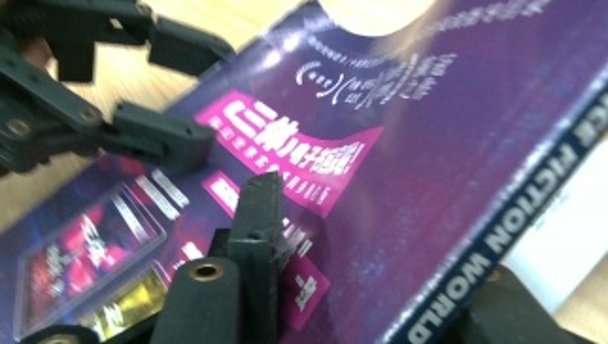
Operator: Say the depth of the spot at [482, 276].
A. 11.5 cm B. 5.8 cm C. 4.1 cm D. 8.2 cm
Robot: B. 5.8 cm
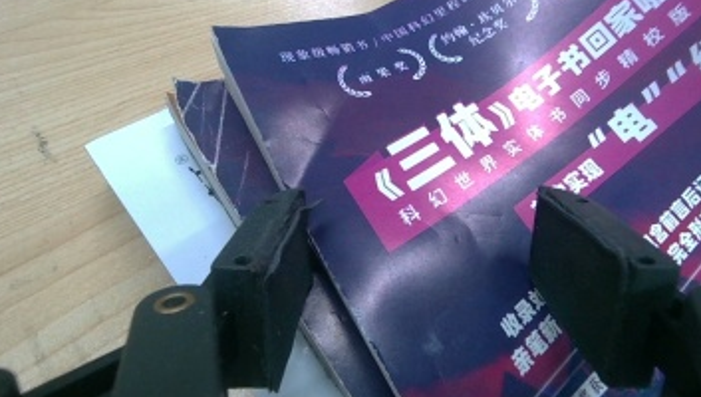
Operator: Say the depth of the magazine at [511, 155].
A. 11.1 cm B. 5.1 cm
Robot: A. 11.1 cm
